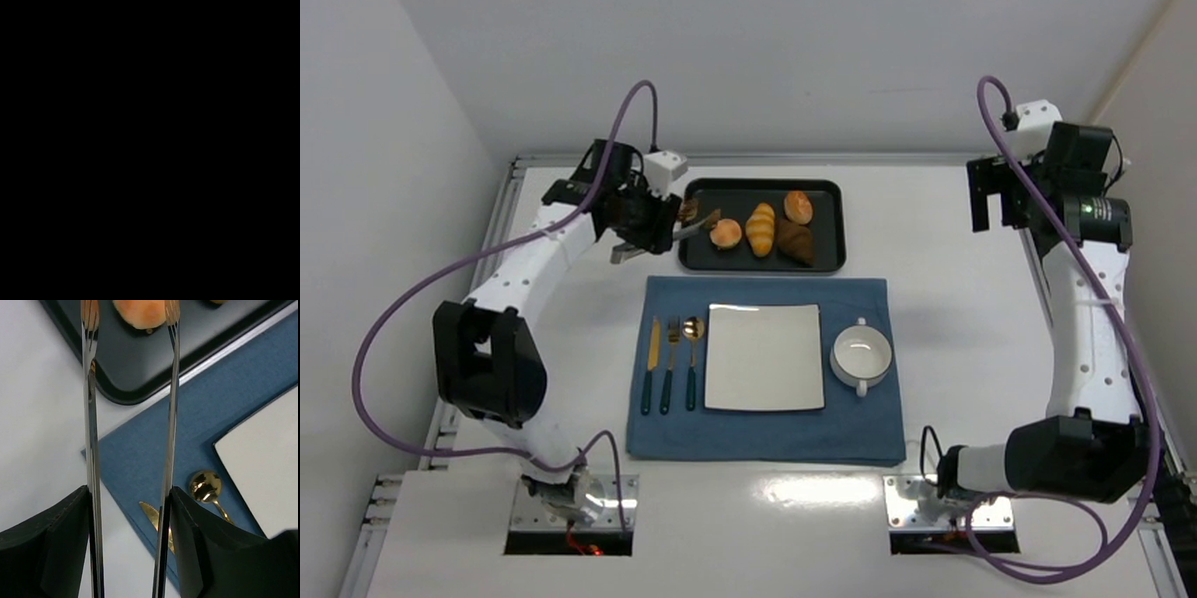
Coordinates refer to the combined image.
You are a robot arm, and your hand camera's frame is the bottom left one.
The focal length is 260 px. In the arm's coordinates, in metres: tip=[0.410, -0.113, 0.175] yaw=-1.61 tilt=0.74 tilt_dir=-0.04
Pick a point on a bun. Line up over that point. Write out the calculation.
Bun: at (139, 310)
Where the gripper would land: (134, 456)
Gap right in the image ≈ 0.007 m
Gap up in the image ≈ 0.149 m
Image right, in the arm's axes = (cos(yaw), sin(yaw)) = (cos(-1.61), sin(-1.61)) = (-0.039, -0.999)
Image up, in the arm's axes = (-sin(yaw), cos(yaw)) = (0.999, -0.039)
Move = gap right × image right + gap up × image up = 0.007 × (-0.039, -0.999) + 0.149 × (0.999, -0.039) = (0.149, -0.013) m
Target = tip + move = (0.410, -0.113) + (0.149, -0.013) = (0.559, -0.126) m
Length of the move = √(0.149² + (-0.013)²) = 0.150 m
Lined up before the move (within 0.02 m)? 0.150 ≥ 0.02, so no
